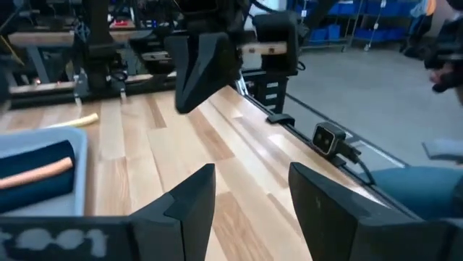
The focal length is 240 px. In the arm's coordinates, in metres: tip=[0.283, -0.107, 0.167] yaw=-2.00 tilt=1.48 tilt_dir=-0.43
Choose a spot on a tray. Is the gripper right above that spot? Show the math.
Tray: at (66, 205)
Where the gripper would land: below the picture
Error right in the picture ≈ -0.229 m
Error up in the picture ≈ 0.144 m
Picture right, in the arm's axes = (cos(yaw), sin(yaw)) = (cos(-2.00), sin(-2.00)) = (-0.416, -0.909)
Picture up, in the arm's axes = (-sin(yaw), cos(yaw)) = (0.909, -0.416)
Move = error right * picture right + error up * picture up = -0.229 * (-0.416, -0.909) + 0.144 * (0.909, -0.416) = (0.226, 0.148) m
Goal = tip + move = (0.283, -0.107) + (0.226, 0.148) = (0.509, 0.041) m
Distance to move = sqrt(0.226^2 + 0.148^2) = 0.270 m
Lined up (within 0.02 m)? 0.270 >= 0.02, so no
